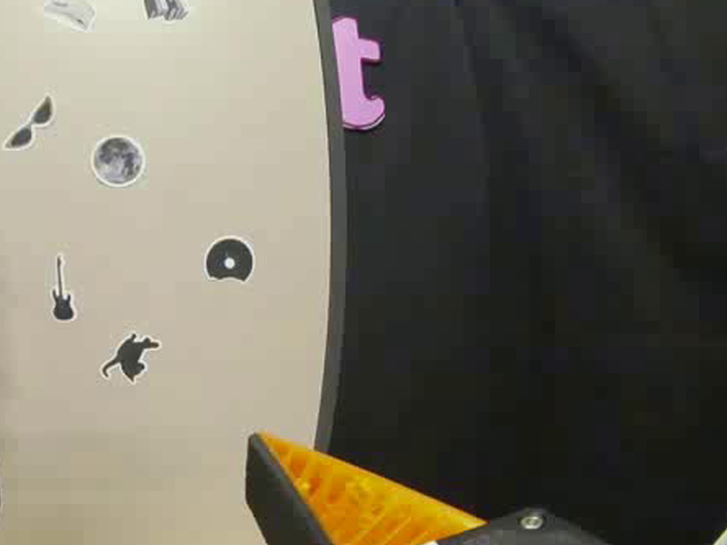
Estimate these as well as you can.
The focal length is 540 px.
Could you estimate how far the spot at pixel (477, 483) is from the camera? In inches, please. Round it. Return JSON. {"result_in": 46}
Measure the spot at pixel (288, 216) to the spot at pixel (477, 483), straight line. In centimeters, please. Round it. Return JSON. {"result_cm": 101}
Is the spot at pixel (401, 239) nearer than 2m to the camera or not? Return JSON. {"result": true}
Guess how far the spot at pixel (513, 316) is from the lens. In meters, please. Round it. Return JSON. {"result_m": 1.15}
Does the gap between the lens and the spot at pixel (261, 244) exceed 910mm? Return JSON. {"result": false}
